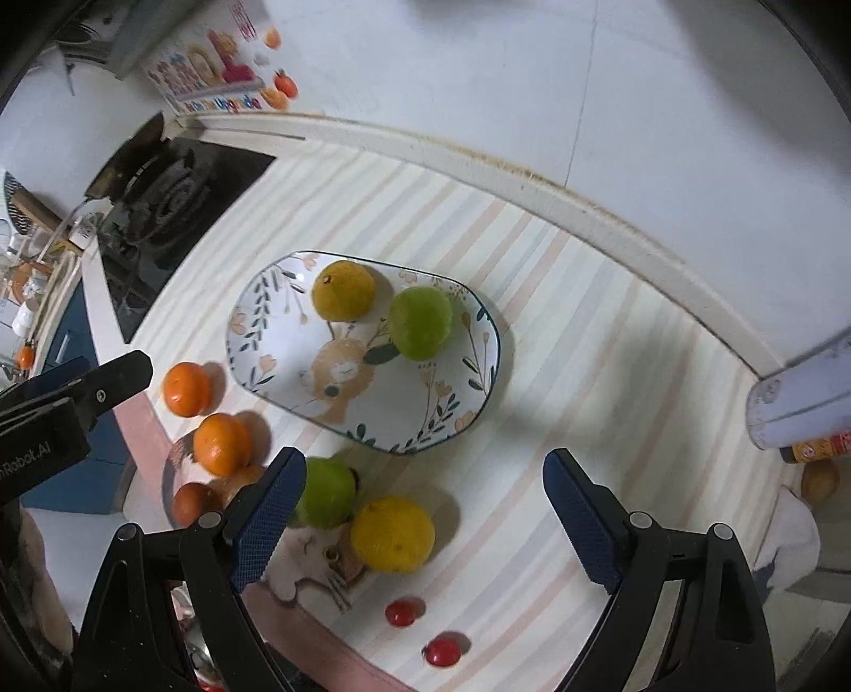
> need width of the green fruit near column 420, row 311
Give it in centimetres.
5.1 centimetres.
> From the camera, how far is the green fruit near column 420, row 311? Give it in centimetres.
25.1 centimetres.
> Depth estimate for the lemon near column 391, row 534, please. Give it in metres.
0.202 metres.
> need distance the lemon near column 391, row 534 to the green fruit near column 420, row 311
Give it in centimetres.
16.6 centimetres.
